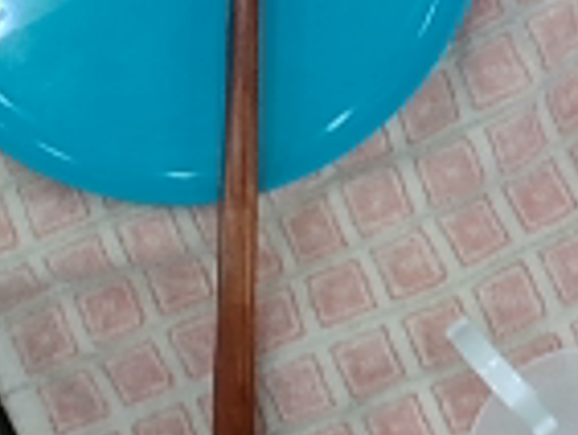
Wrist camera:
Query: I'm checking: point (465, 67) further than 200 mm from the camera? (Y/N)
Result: Y
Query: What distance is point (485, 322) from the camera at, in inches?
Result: Depth: 14 in.
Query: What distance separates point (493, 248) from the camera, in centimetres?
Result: I'd estimate 37 cm.
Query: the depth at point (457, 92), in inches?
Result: Point (457, 92) sits about 14 in away.
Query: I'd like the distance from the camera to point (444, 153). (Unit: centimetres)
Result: About 36 cm.
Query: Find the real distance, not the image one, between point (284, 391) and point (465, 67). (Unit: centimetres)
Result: Approximately 11 cm.
